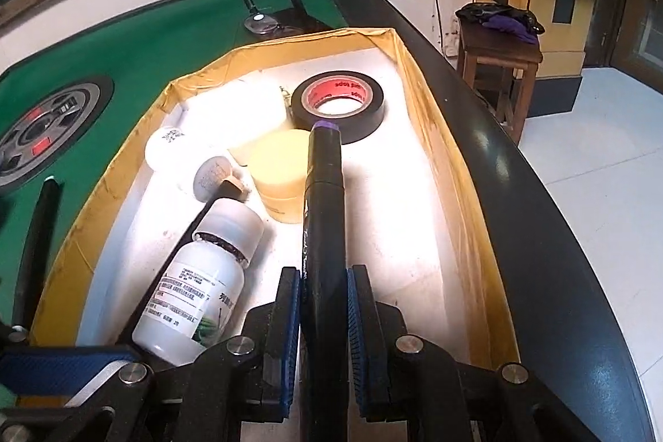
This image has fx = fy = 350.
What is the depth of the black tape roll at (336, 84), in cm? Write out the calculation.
Physical size ≈ 6.0 cm
Edge pixels: (290, 107), (383, 107)
Size in pixels = 383 − 290 = 93 px
Depth = focal length × physical size / size in pixels = 350 × 6.0 / 93 = 22.6 cm
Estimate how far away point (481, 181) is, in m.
0.198
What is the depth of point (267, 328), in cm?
9.1
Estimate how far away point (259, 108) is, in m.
0.229
